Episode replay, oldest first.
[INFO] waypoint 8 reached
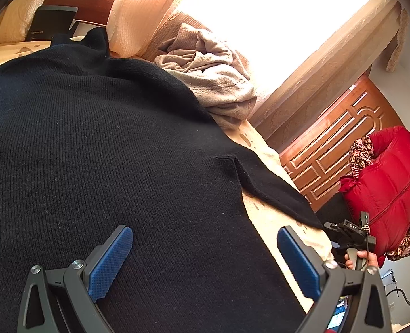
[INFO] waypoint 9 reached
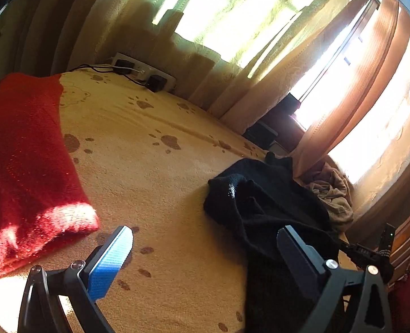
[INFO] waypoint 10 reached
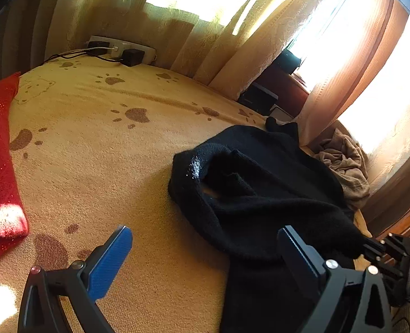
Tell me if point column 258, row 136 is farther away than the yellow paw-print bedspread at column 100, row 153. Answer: Yes.
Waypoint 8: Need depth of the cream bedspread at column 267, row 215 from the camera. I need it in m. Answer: 0.235
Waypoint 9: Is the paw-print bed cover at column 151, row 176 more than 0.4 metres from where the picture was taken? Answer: No.
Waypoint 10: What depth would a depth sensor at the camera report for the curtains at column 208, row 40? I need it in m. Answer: 0.362
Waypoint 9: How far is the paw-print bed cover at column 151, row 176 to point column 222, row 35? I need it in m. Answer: 0.451
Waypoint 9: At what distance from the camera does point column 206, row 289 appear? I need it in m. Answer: 0.148
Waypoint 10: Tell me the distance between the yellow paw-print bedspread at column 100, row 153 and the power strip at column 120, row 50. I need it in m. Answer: 0.357
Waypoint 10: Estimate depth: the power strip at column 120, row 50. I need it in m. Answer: 0.347
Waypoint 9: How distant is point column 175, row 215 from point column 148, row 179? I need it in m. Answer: 0.060
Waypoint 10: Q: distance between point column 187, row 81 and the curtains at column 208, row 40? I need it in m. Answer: 0.129
